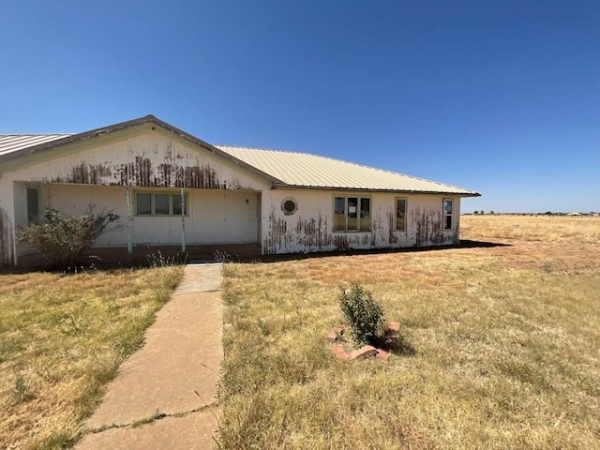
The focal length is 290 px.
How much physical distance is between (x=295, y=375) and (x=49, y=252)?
8507 millimetres

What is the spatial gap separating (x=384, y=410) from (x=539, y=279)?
7542mm

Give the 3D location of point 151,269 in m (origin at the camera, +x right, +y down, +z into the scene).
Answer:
(-4.15, 1.24, 8.17)

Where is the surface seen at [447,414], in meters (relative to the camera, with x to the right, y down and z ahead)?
(1.27, 1.63, 2.51)

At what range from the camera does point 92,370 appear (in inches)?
121

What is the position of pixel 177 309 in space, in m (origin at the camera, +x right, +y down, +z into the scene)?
(-2.17, 1.51, 5.19)

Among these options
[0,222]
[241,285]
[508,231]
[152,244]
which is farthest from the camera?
[508,231]

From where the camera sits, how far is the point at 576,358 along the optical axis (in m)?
3.49

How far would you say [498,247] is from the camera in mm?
14641

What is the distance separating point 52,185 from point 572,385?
596 inches

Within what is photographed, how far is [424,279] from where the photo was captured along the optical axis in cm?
747

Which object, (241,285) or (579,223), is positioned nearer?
(241,285)

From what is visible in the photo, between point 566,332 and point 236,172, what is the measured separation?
31.5 ft

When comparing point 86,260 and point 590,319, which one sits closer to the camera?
point 590,319

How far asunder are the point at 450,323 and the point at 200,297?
4533 mm

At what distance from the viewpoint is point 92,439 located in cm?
223

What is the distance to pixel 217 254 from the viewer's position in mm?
10188

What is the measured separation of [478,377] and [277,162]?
1320 cm

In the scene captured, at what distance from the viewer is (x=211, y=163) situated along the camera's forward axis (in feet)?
34.2

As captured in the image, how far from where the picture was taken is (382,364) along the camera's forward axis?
10.9ft

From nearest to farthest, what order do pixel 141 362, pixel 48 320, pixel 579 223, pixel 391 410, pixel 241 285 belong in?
1. pixel 391 410
2. pixel 141 362
3. pixel 48 320
4. pixel 241 285
5. pixel 579 223

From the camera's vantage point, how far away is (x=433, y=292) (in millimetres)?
6309

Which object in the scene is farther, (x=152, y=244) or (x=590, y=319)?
(x=152, y=244)
